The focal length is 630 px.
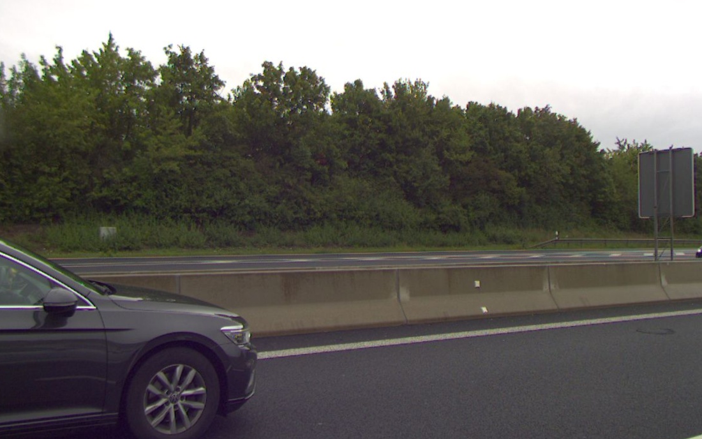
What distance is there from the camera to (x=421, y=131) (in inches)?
1974

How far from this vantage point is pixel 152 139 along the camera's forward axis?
36101mm

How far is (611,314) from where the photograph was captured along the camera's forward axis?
10.8 metres

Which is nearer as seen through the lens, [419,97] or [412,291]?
[412,291]

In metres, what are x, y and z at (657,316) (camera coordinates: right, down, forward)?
(4.81, 1.47, 10.53)

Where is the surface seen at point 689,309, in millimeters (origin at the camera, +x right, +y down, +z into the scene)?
(5863, 1507, 11690)

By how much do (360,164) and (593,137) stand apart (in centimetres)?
3052

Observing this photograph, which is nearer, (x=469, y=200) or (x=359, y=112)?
(x=359, y=112)

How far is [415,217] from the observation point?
47759 millimetres

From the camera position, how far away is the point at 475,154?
2139 inches

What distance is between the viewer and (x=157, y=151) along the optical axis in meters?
34.2

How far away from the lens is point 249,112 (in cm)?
4383

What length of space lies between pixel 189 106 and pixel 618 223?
50500 mm

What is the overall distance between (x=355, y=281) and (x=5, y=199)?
12.4 m

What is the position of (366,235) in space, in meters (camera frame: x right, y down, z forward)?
(0.96, 1.04, 43.07)

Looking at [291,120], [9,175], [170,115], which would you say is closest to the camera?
[9,175]

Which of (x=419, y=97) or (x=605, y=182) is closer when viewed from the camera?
(x=419, y=97)

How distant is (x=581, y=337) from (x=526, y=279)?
286 centimetres

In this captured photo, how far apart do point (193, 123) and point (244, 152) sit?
8996 millimetres

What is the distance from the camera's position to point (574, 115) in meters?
68.4

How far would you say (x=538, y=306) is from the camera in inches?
449

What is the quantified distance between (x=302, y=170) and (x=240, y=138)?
15.7ft

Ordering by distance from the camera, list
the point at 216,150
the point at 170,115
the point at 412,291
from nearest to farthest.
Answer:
the point at 412,291
the point at 170,115
the point at 216,150
